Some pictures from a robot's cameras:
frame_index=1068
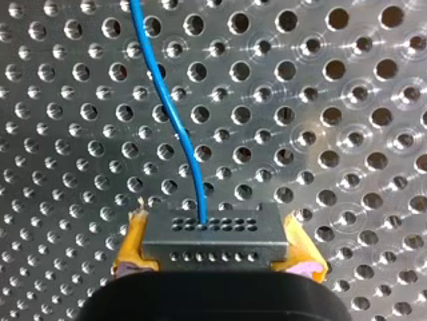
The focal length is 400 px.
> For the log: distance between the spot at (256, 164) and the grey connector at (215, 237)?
I'd say 3.4 in.
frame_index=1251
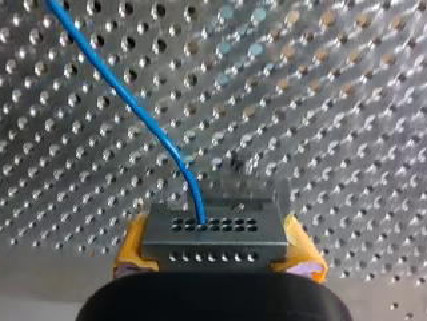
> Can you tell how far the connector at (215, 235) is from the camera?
Close to 4.5 in.
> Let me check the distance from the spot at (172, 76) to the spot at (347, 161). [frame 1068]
They're about 3.5 in apart.
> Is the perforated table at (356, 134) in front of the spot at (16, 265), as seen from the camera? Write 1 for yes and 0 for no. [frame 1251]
1
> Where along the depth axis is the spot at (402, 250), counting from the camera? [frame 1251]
12.4 in.
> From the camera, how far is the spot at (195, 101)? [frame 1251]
About 10.7 in from the camera.
